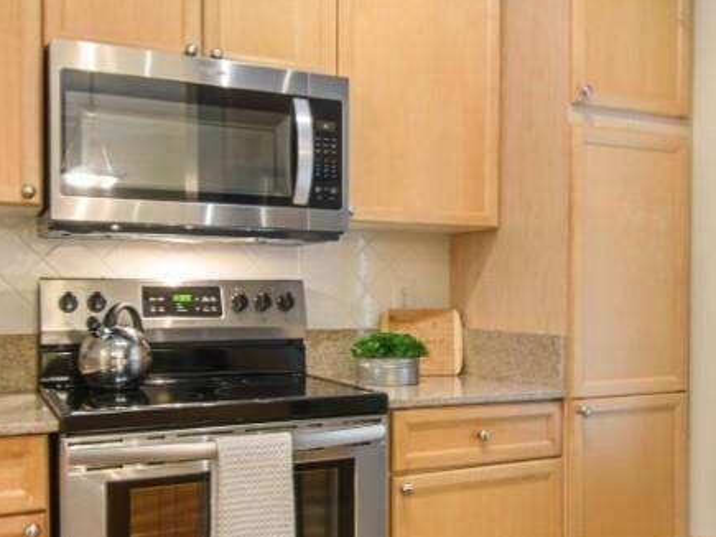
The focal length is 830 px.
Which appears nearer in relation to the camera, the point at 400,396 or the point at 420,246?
the point at 400,396

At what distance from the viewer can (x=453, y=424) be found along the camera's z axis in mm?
2306

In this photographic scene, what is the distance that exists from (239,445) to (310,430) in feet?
0.65

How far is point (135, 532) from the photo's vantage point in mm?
1916

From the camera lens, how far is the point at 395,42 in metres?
2.62

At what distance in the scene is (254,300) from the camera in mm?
2672

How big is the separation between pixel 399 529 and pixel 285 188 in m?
1.00

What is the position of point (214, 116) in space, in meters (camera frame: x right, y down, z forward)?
(-0.39, -0.42, 2.32)

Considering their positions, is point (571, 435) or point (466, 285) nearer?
point (571, 435)

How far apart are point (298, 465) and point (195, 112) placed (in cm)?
98

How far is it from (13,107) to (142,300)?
2.16 feet

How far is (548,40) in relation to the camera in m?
2.54

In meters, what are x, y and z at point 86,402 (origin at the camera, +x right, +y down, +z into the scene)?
(-0.66, 0.33, 2.06)

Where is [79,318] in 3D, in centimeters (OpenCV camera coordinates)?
(-81, 15, 246)

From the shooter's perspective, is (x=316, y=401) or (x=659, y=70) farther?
(x=659, y=70)

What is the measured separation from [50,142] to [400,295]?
4.21ft

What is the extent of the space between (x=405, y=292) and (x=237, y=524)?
3.97 ft

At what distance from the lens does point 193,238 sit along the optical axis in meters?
2.49

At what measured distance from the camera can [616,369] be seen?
247 cm

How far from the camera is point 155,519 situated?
193cm

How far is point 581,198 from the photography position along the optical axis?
2.44m
